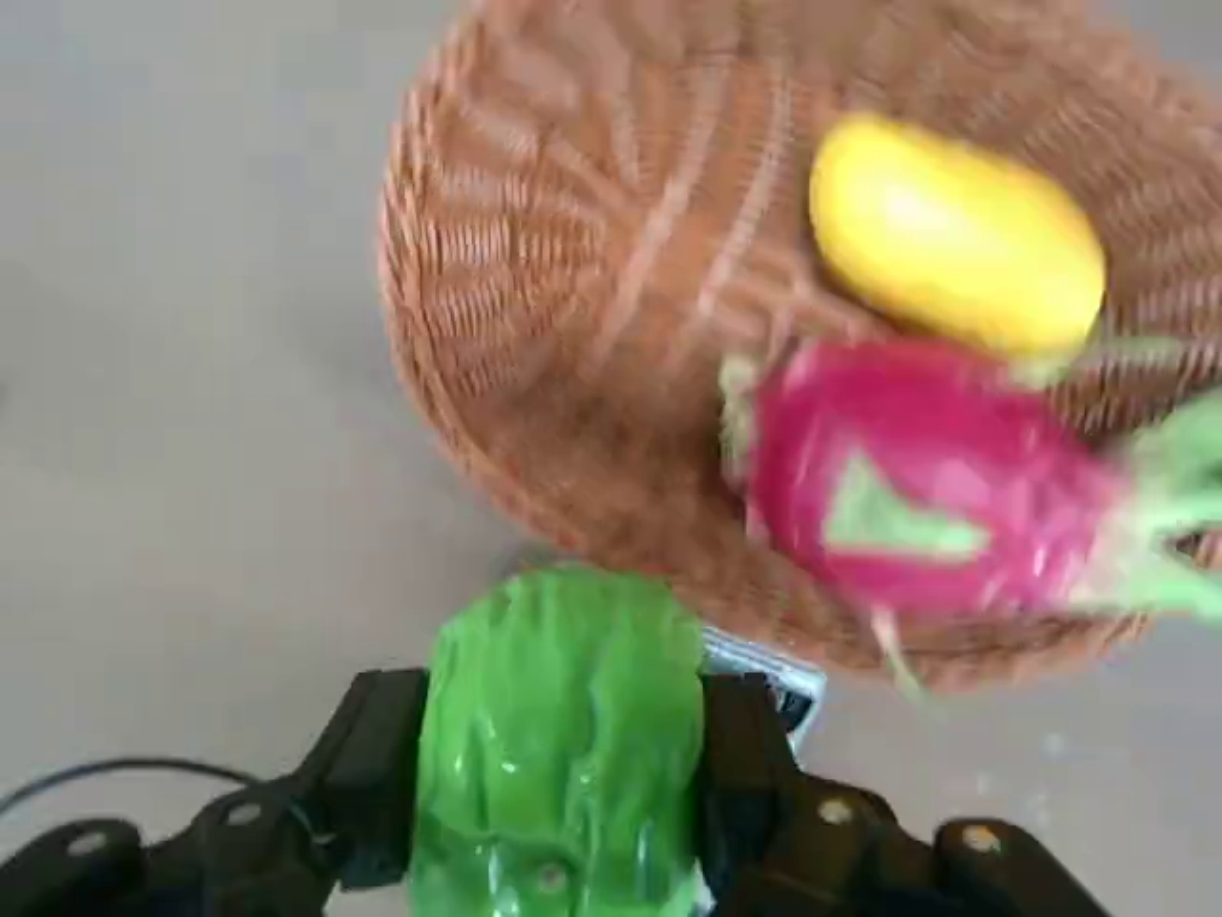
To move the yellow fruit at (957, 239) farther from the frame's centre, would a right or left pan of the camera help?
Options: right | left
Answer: left
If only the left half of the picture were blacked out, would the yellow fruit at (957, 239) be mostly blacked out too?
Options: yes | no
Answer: no
